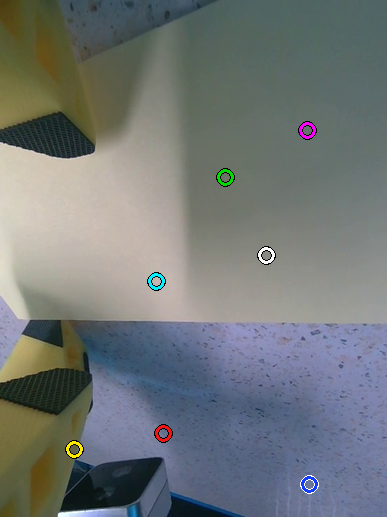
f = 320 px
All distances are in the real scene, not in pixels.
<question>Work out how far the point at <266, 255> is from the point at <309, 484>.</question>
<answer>About 11.0 inches.</answer>
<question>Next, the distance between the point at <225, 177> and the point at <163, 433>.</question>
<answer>About 11.3 inches.</answer>
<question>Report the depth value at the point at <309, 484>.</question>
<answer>About 11.3 inches.</answer>
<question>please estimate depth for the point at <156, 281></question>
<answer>About 5.5 inches.</answer>
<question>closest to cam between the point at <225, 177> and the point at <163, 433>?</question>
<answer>The point at <225, 177>.</answer>
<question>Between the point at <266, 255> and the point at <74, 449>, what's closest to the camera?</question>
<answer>The point at <74, 449>.</answer>
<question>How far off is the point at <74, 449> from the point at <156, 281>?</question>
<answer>About 2.9 inches.</answer>
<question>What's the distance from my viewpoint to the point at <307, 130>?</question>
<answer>About 3.4 inches.</answer>
